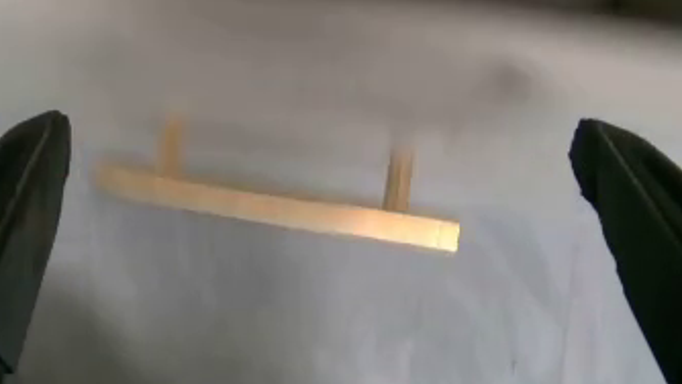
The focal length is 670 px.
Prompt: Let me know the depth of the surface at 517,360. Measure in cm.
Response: 70.0 centimetres.

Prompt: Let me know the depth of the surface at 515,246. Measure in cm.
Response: 70.4 centimetres.

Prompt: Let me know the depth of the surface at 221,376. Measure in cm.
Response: 68.1 centimetres.

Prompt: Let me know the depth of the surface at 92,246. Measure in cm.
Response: 66.7 centimetres.

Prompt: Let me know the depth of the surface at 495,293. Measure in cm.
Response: 70.0 centimetres.

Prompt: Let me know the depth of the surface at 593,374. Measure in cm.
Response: 70.5 centimetres.

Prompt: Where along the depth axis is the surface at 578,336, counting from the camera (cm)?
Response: 70.4 centimetres.

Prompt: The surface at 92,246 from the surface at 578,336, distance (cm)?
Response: 49.9 centimetres.

